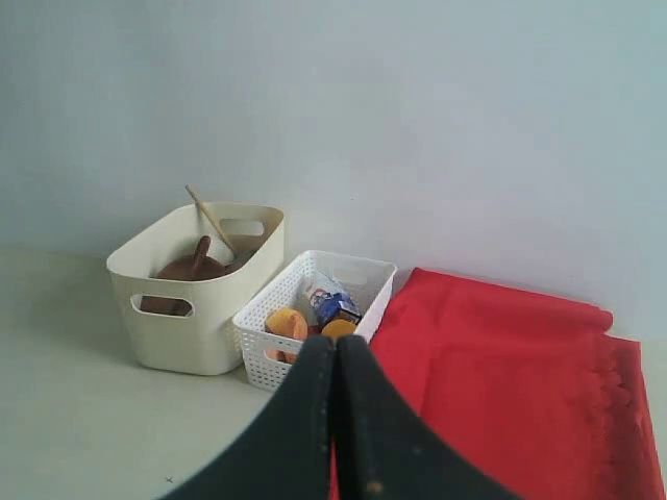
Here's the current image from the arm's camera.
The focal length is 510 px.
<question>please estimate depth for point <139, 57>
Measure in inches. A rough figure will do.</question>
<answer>30 in, roughly.</answer>
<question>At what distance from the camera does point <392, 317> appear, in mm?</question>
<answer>Point <392, 317> sits about 693 mm away.</answer>
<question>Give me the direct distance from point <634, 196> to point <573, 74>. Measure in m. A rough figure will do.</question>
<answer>They're about 0.17 m apart.</answer>
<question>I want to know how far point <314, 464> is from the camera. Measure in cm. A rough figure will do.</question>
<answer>I'd estimate 7 cm.</answer>
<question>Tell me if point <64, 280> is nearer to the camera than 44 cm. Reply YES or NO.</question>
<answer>NO</answer>
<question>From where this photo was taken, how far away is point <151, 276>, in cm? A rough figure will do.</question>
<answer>Around 73 cm.</answer>
